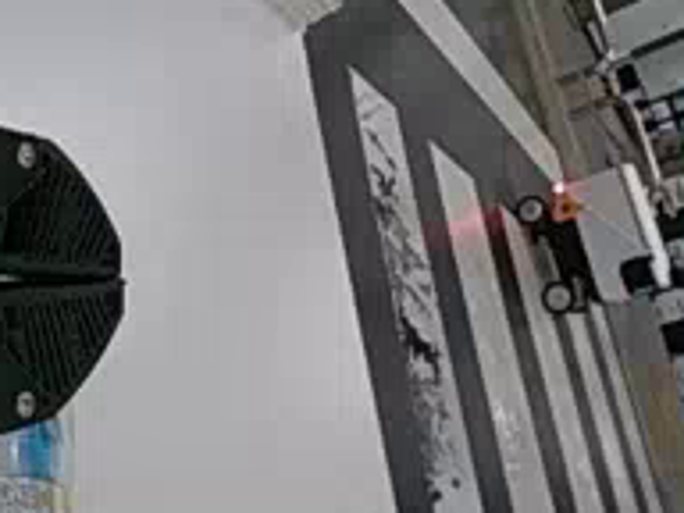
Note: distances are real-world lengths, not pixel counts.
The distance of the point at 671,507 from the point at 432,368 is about 4.268 m.
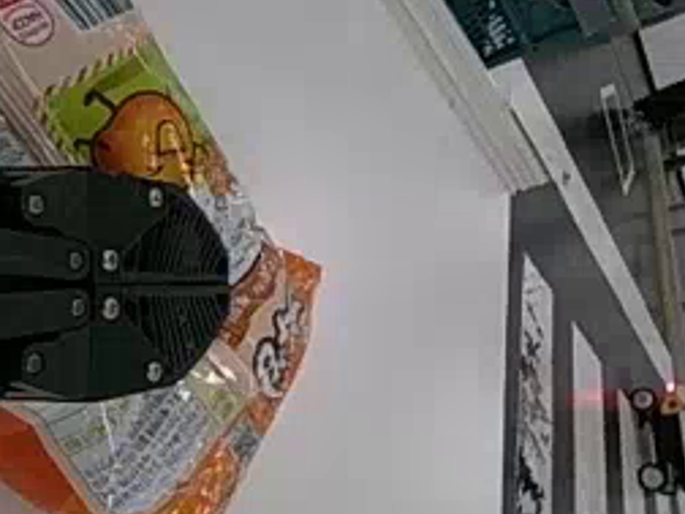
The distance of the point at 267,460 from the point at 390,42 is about 0.358 m.
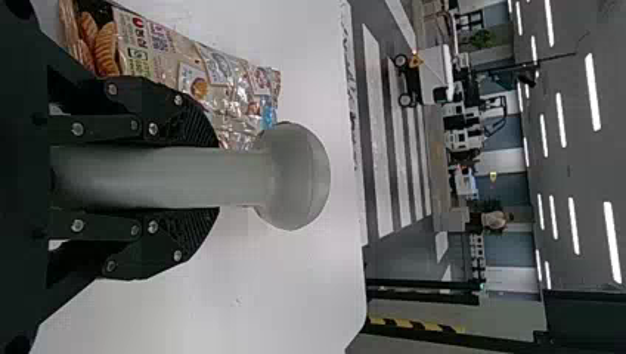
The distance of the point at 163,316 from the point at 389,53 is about 4.502 m.
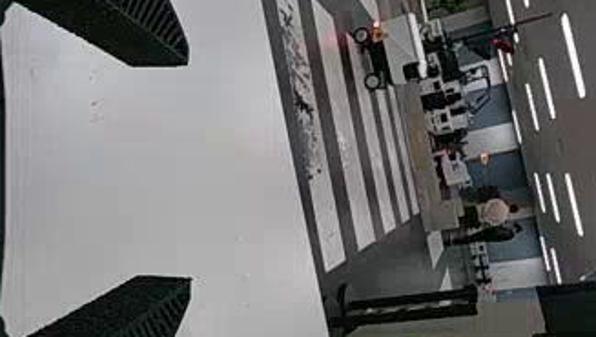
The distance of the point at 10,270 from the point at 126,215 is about 0.103 m.
